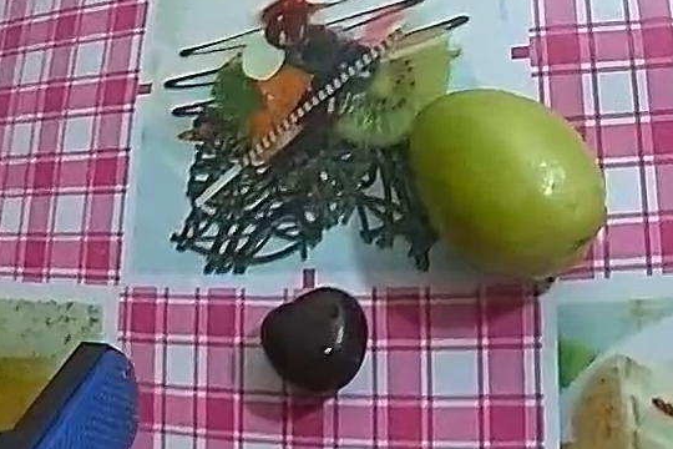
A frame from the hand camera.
Edge to edge, how wide is the dark plum, in centimetres? Answer: 2.7
Judging by the image, how wide do you think the green fruit is, in centimetres? Answer: 4.0
I'd like to know the distance between the green fruit at (507,181) and the dark plum at (314,339). (Unit: centimetres) Answer: 6.1
